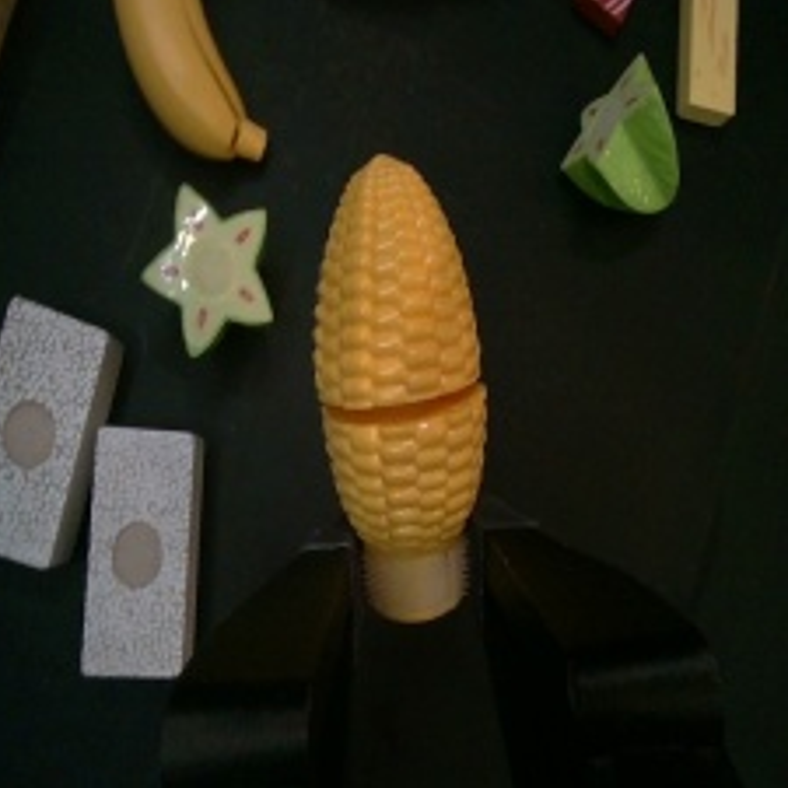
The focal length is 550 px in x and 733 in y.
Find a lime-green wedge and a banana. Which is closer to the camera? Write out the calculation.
Lime-green wedge: pixel (628, 141), depth ≈ 26.2 cm
Banana: pixel (183, 61), depth ≈ 23.6 cm
Depths: 23.6 < 26.2
Answer: banana
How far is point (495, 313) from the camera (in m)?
0.29
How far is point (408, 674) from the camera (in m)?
0.27
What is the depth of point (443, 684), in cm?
27.2
